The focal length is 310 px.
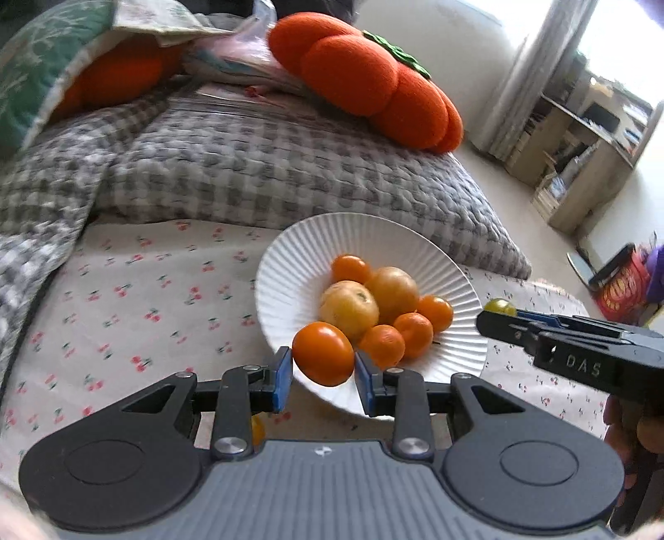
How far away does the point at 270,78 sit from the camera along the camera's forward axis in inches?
16.37

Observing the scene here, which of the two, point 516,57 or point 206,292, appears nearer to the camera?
point 206,292

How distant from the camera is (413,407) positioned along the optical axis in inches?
3.04

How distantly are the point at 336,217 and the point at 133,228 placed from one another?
0.216m

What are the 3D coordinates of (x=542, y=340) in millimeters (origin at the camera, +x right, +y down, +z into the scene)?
(111, 28, 125)

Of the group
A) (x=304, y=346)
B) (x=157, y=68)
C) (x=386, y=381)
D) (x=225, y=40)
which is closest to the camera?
(x=386, y=381)

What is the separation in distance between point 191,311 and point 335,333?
15.3 cm

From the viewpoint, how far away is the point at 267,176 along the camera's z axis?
1.007ft

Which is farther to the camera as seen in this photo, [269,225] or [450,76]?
[450,76]

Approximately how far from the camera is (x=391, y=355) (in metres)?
0.217

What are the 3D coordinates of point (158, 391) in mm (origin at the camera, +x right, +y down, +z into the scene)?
(-51, 33, 83)

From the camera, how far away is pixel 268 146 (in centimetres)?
32.2

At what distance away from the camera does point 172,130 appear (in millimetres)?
308

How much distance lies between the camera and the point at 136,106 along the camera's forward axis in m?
0.362

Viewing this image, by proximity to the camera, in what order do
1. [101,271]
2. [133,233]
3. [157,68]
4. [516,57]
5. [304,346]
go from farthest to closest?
[516,57], [157,68], [133,233], [101,271], [304,346]

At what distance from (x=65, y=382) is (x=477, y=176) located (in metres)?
2.016

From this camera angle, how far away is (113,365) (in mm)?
199

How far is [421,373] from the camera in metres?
0.236

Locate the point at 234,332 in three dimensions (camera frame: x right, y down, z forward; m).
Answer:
(-0.073, 0.040, 0.248)

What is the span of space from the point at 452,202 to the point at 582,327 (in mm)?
247

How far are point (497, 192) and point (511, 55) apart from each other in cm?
116.8

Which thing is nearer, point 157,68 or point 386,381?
point 386,381

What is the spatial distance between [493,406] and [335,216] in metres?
0.254
